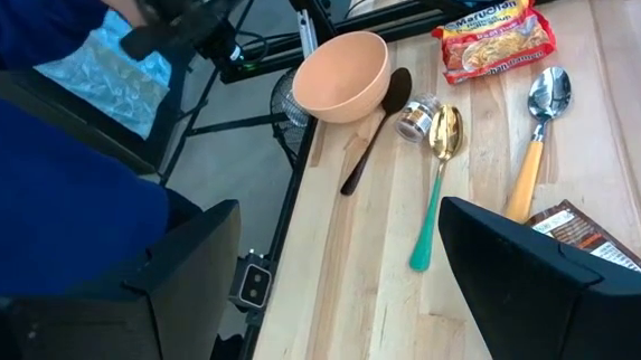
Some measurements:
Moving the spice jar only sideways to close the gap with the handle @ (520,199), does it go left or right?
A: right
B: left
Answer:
A
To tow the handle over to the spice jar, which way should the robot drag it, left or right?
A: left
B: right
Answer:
A
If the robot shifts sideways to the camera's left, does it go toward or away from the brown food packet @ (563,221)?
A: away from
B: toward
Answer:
A
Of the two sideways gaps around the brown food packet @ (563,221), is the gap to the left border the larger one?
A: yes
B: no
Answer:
A
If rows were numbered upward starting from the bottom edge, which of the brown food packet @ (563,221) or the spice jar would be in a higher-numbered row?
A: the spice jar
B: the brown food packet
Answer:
A
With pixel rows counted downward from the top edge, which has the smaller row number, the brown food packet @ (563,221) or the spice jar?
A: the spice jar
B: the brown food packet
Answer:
A
